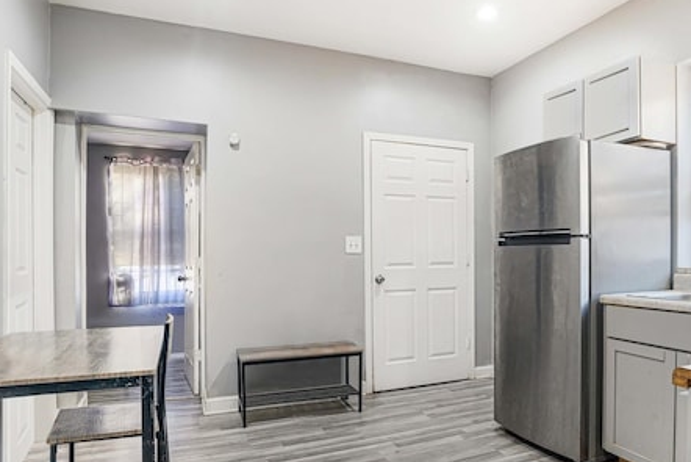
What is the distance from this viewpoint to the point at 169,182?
5423 mm

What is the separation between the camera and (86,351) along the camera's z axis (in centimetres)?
195

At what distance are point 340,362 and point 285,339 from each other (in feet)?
1.55

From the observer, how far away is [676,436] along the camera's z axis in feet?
6.87

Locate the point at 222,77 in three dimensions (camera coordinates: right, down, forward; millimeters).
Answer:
(-870, -1099, 3770)

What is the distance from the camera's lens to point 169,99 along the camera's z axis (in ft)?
11.9

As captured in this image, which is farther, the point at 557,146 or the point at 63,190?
the point at 63,190

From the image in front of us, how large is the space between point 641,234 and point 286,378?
8.50 ft

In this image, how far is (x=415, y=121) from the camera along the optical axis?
426 centimetres

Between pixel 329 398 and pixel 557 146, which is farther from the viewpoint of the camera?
pixel 329 398

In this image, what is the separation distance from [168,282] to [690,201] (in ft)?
15.4

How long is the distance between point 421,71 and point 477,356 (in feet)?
8.33

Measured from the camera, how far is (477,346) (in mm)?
4380

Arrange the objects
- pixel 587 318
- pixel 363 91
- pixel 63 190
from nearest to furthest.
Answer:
pixel 587 318 < pixel 63 190 < pixel 363 91

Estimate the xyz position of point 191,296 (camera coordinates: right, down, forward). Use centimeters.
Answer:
(-131, 57, 446)

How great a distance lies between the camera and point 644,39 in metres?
3.01

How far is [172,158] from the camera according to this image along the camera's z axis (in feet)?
18.0

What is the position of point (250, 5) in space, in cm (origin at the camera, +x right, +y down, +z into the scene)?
(-60, -145, 339)

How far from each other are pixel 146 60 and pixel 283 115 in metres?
0.98

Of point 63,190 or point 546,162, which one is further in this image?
point 63,190

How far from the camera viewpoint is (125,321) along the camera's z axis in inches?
210

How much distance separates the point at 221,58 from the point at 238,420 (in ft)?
8.37

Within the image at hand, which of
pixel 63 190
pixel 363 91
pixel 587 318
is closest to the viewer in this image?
pixel 587 318
